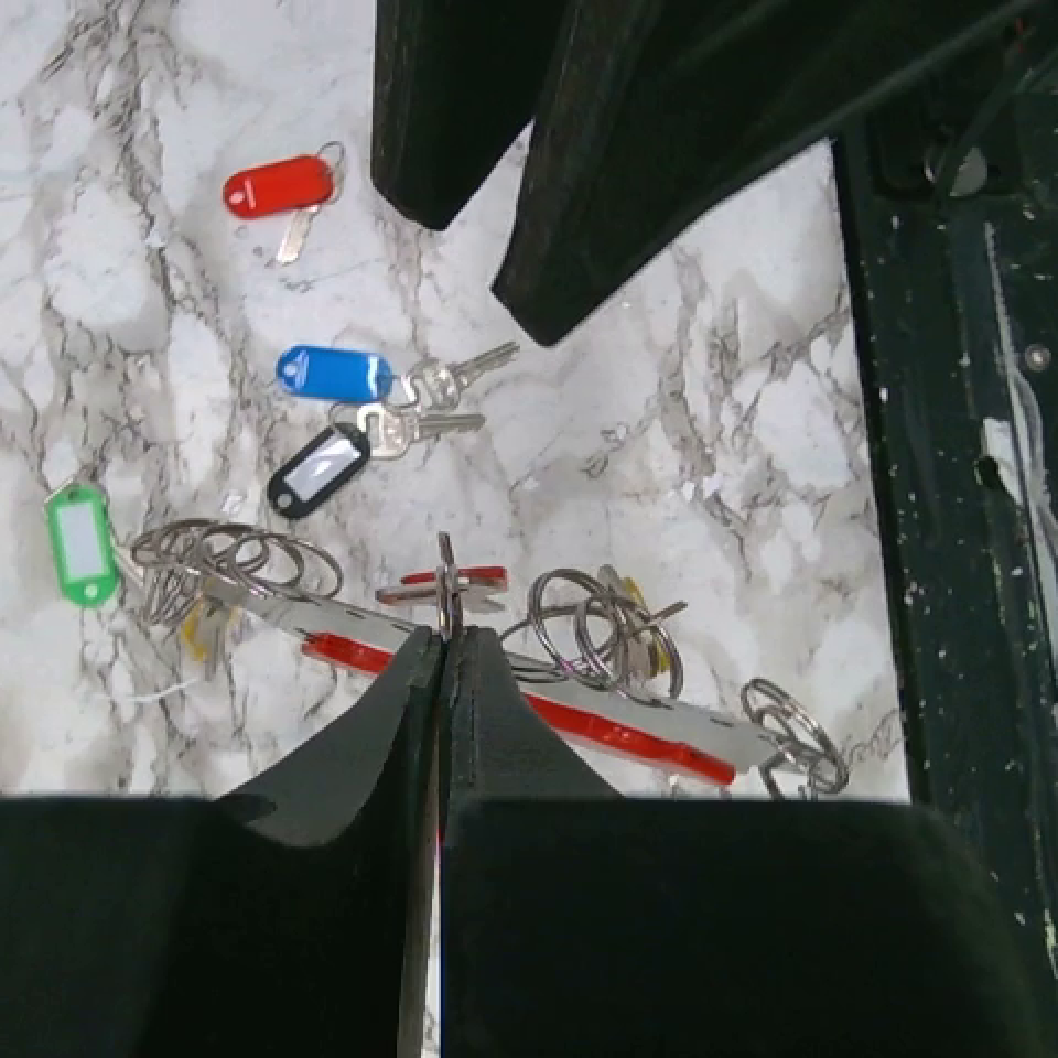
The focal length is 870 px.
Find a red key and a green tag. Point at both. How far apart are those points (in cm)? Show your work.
Red key: pixel (296, 181), depth: about 37.7 cm
Green tag: pixel (76, 512), depth: about 34.5 cm
Offset across the image: about 16.7 cm
Depth offset = 37.7 - 34.5 = 3.2 cm
Total distance = sqrt(offset across the image^2 + depth offset^2) = sqrt(16.7^2 + 3.2^2) = 17.0 cm
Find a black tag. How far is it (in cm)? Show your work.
Position in the image: (331, 461)
Opposite edges: (274, 510), (362, 432)
Size in pixels = sqrt((362 - 274)^2 + (510 - 432)^2) = 118 px
Physical size: about 4.8 cm
Depth = focal length * physical size / size in pixels = 870 * 4.8 / 118 = 35.4 cm
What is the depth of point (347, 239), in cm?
37.9
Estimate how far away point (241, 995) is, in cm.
3.8
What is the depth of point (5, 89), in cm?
38.0
